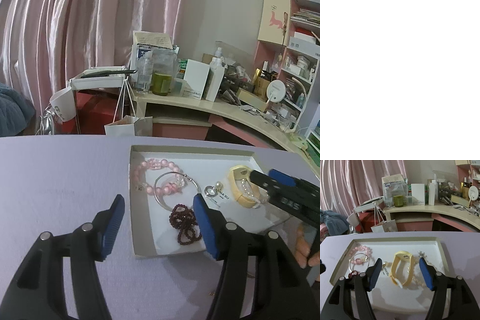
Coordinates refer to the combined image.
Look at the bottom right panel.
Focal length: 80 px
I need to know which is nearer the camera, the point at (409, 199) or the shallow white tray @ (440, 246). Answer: The shallow white tray @ (440, 246)
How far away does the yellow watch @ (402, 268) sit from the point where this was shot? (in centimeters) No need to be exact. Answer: About 18 cm
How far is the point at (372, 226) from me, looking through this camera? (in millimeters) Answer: About 568 mm
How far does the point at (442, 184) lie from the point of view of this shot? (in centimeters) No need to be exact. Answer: About 54 cm
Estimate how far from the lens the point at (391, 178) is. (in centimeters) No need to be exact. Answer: About 53 cm
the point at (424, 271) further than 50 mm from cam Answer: Yes
